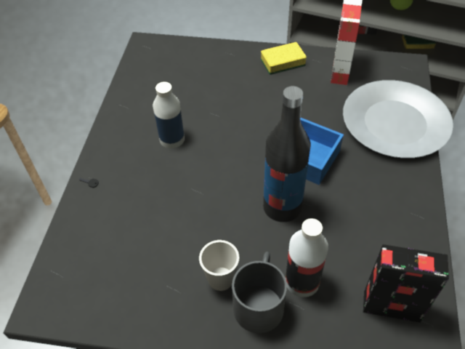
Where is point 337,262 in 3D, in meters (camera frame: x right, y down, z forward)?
(0.191, 0.160, 0.955)

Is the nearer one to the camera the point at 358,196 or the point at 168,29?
the point at 358,196

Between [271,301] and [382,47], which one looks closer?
[271,301]

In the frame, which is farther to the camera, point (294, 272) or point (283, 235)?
point (283, 235)

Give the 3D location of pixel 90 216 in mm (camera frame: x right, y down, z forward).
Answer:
(-278, 82, 1029)

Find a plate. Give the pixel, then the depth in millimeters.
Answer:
[397,118], 1168 millimeters

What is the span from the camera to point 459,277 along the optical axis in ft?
5.489

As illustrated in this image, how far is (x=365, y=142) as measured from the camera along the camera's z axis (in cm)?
110.7

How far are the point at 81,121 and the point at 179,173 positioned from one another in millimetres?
1180

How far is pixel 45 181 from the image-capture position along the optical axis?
194.8 centimetres

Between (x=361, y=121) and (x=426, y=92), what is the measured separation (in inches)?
6.91

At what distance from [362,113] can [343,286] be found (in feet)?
1.414

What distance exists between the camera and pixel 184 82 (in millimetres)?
1262

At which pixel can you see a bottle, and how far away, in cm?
[286, 161], 86.8 cm

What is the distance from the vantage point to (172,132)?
109.6 cm

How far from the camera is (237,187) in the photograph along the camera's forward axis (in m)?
1.064

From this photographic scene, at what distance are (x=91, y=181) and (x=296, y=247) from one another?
0.477 metres

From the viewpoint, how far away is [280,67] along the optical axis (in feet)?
4.147

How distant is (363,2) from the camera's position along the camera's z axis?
1.870 m
